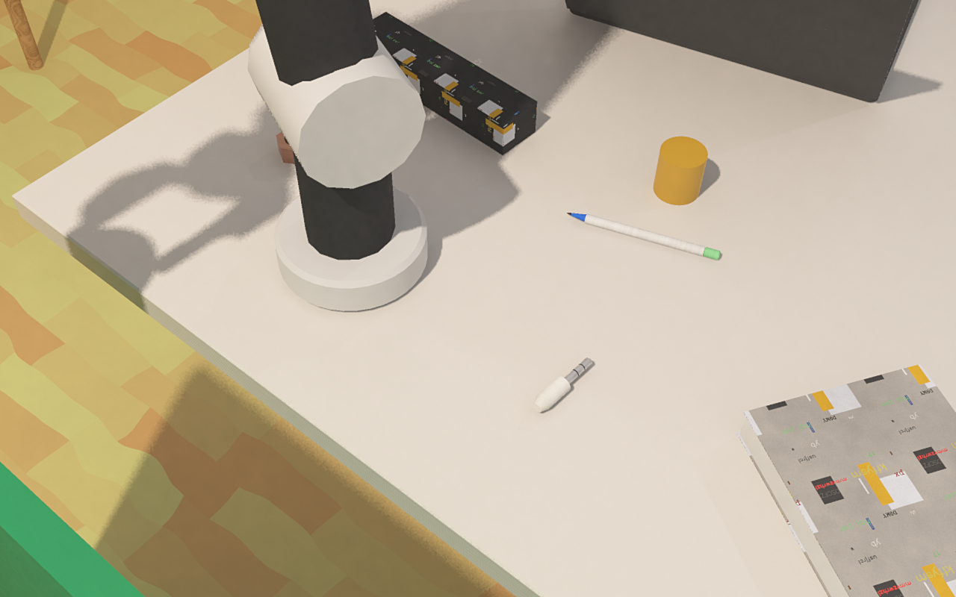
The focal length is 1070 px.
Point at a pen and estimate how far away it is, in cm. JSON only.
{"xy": [648, 235], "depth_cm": 89.2}
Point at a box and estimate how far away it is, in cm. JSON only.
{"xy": [458, 87], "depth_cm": 96.7}
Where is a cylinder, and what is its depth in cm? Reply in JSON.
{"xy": [680, 170], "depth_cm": 89.5}
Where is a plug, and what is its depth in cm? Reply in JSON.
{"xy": [559, 387], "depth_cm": 78.3}
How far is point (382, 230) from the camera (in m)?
0.828
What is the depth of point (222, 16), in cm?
221.3
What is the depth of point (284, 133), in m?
0.732
